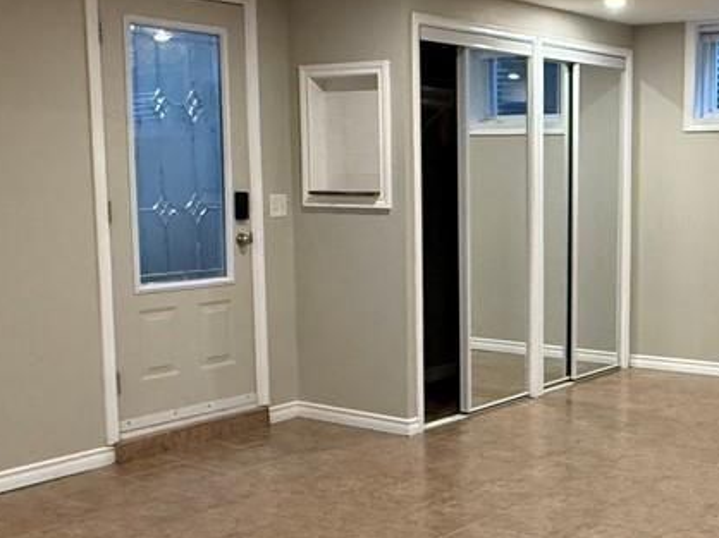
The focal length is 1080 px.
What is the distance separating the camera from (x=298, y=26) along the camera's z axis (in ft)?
19.1

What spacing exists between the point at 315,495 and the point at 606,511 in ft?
4.05

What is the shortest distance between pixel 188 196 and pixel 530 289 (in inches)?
79.2

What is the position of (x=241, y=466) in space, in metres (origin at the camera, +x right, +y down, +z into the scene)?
(-0.53, 0.92, 5.11)

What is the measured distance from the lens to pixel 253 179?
574cm

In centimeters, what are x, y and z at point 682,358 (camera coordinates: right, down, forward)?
(216, 60, 699)

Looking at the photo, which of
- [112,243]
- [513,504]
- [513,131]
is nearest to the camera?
[513,504]

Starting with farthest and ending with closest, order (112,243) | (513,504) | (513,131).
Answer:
(513,131) → (112,243) → (513,504)

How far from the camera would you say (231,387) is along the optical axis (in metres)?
5.71

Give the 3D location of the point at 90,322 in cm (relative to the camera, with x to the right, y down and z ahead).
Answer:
(-118, 25, 508)

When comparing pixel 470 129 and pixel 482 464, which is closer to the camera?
pixel 482 464

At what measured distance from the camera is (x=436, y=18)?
5525 mm

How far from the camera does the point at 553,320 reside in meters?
6.64

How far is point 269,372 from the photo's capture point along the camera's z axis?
587 cm

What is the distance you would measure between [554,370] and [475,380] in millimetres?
675

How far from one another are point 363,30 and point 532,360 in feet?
7.09

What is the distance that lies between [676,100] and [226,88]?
2.98 m

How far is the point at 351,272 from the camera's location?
18.7 feet

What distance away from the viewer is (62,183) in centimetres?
498

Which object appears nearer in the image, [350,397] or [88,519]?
[88,519]

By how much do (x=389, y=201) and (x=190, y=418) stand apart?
1464 millimetres

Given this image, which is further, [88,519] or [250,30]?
[250,30]

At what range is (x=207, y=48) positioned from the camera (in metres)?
5.56
